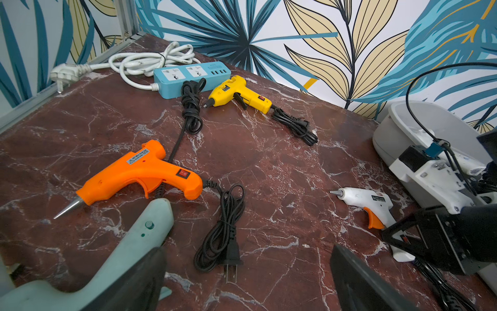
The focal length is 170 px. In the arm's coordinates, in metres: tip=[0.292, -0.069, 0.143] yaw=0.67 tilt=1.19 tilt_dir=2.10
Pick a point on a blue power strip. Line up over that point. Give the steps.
Blue power strip: at (169, 77)
Where the gripper would land: (208, 282)
Offset right in the image ≈ -0.119 m
Offset up in the image ≈ 0.294 m
Image right, in the arm's axes = (cos(yaw), sin(yaw)) = (cos(0.67), sin(0.67)) = (0.784, 0.621)
Image up, in the arm's axes = (-sin(yaw), cos(yaw)) = (-0.621, 0.784)
Move = offset right × image right + offset up × image up = -0.119 × (0.784, 0.621) + 0.294 × (-0.621, 0.784) = (-0.276, 0.157) m
Target = tip + move = (0.292, -0.069) + (-0.276, 0.157) = (0.016, 0.088) m
Length of the move = √((-0.276)² + 0.157²) = 0.318 m
Lined up already (within 0.02 m)? 0.318 ≥ 0.02, so no
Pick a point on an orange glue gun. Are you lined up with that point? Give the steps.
Orange glue gun: at (142, 167)
Where the gripper would land: (208, 282)
Offset right in the image ≈ -0.101 m
Offset up in the image ≈ 0.106 m
Image right, in the arm's axes = (cos(yaw), sin(yaw)) = (cos(0.67), sin(0.67)) = (0.784, 0.621)
Image up, in the arm's axes = (-sin(yaw), cos(yaw)) = (-0.621, 0.784)
Move = offset right × image right + offset up × image up = -0.101 × (0.784, 0.621) + 0.106 × (-0.621, 0.784) = (-0.145, 0.020) m
Target = tip + move = (0.292, -0.069) + (-0.145, 0.020) = (0.147, -0.049) m
Length of the move = √((-0.145)² + 0.020²) = 0.146 m
Lined up (within 0.02 m)? 0.146 ≥ 0.02, so no
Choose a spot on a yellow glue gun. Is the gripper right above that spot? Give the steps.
Yellow glue gun: at (233, 89)
Where the gripper would land: (208, 282)
Offset right in the image ≈ 0.003 m
Offset up in the image ≈ 0.318 m
Image right, in the arm's axes = (cos(yaw), sin(yaw)) = (cos(0.67), sin(0.67)) = (0.784, 0.621)
Image up, in the arm's axes = (-sin(yaw), cos(yaw)) = (-0.621, 0.784)
Move = offset right × image right + offset up × image up = 0.003 × (0.784, 0.621) + 0.318 × (-0.621, 0.784) = (-0.195, 0.251) m
Target = tip + move = (0.292, -0.069) + (-0.195, 0.251) = (0.097, 0.182) m
Length of the move = √((-0.195)² + 0.251²) = 0.318 m
Lined up (within 0.02 m)? 0.318 ≥ 0.02, so no
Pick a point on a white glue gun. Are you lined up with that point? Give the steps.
White glue gun: at (375, 202)
Where the gripper would land: (208, 282)
Offset right in the image ≈ 0.272 m
Offset up in the image ≈ 0.114 m
Image right, in the arm's axes = (cos(yaw), sin(yaw)) = (cos(0.67), sin(0.67)) = (0.784, 0.621)
Image up, in the arm's axes = (-sin(yaw), cos(yaw)) = (-0.621, 0.784)
Move = offset right × image right + offset up × image up = 0.272 × (0.784, 0.621) + 0.114 × (-0.621, 0.784) = (0.142, 0.258) m
Target = tip + move = (0.292, -0.069) + (0.142, 0.258) = (0.434, 0.189) m
Length of the move = √(0.142² + 0.258²) = 0.294 m
Lined up (within 0.02 m)? 0.294 ≥ 0.02, so no
